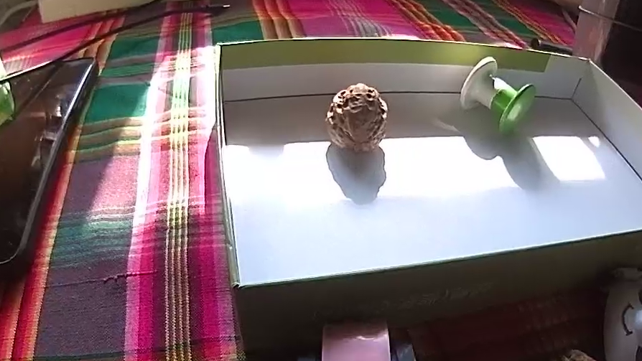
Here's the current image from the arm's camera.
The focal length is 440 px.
<question>Which is more compact in actual size, the white box at (460,216) or the walnut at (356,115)?</question>
<answer>walnut</answer>
<question>To put the white box at (460,216) where the walnut is, should it go right or left in the photo?</question>
<answer>left</answer>
<question>To put the walnut at the white box at (460,216), which way in the frame must it move? Answer with up or down.</question>
<answer>down</answer>
